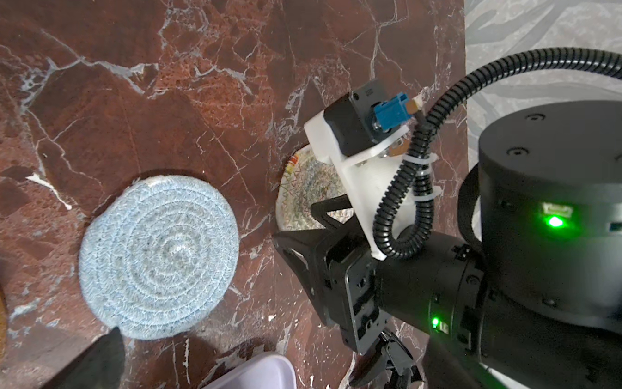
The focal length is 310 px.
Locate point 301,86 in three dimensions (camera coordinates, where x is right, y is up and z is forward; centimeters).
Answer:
(-1.0, 9.7, 29.4)

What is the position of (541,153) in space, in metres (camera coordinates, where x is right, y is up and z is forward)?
(0.078, 0.014, 0.117)

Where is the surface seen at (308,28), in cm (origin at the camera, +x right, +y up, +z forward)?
(-0.3, 15.0, 29.5)

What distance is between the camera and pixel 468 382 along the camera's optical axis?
0.081m

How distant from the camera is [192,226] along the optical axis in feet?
0.713

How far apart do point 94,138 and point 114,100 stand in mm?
26

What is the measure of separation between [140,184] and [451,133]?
1.592 feet

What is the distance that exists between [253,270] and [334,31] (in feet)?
0.783

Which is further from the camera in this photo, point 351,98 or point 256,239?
point 256,239

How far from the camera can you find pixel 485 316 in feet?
0.539

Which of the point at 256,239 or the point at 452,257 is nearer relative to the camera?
the point at 452,257

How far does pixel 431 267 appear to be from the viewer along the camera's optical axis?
18.3 cm

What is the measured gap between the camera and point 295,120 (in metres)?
0.290

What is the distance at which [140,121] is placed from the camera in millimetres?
193

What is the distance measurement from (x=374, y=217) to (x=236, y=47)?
168 millimetres

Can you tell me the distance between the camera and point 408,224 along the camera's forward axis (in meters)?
0.204

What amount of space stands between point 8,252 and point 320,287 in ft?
0.590

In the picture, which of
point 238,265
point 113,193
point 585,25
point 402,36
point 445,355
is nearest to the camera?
point 445,355

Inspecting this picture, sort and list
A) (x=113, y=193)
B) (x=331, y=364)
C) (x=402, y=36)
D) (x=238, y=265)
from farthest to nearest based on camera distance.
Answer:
(x=402, y=36) > (x=331, y=364) > (x=238, y=265) > (x=113, y=193)

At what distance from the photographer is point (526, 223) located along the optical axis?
4.64 inches

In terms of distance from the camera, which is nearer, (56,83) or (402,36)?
(56,83)

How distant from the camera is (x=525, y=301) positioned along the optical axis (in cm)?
13.8

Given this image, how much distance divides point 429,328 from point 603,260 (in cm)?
9.4
